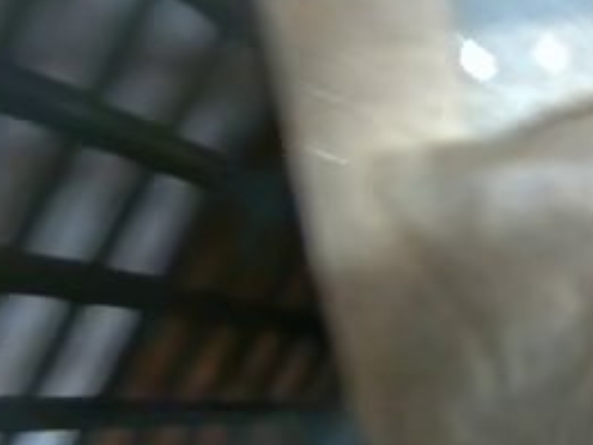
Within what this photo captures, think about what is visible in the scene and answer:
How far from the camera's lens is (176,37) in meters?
0.171

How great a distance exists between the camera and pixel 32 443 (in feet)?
0.629

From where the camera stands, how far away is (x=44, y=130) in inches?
6.37

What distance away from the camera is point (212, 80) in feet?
0.598

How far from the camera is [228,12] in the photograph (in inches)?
6.97

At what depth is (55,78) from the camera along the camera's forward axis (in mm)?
158

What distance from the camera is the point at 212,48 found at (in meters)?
0.179

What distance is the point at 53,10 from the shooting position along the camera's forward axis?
5.99 inches

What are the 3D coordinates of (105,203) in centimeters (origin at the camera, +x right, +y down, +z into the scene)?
(-4.4, -0.4, 17.8)

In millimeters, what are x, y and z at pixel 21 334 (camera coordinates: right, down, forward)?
(-63, 26, 179)

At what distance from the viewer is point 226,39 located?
0.180 meters

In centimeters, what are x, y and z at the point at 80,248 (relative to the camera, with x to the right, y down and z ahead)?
(-5.0, 0.6, 17.9)
